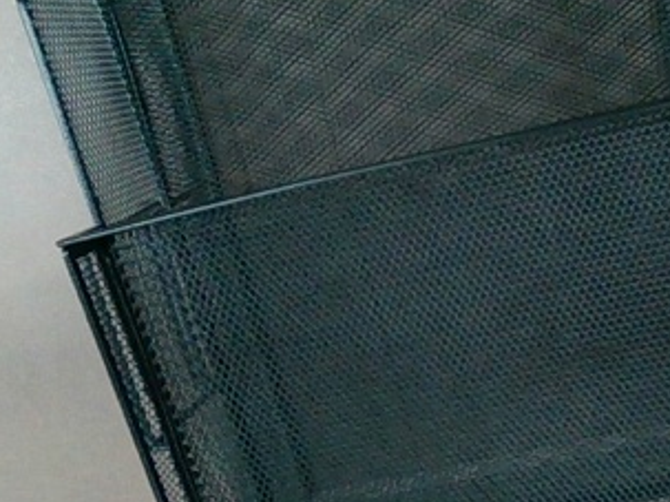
> In the actual world, point x=549, y=423 is how far from point x=206, y=25?
27.2 cm
> How far is point x=122, y=295 from me, looking through this camera?
33.7 cm
> Say the depth of point x=549, y=423.
45.5 cm
> How much further from the lens than point x=173, y=217 is point x=370, y=416?
17.4 cm
> Report the depth value at point x=206, y=25.
44.0 cm
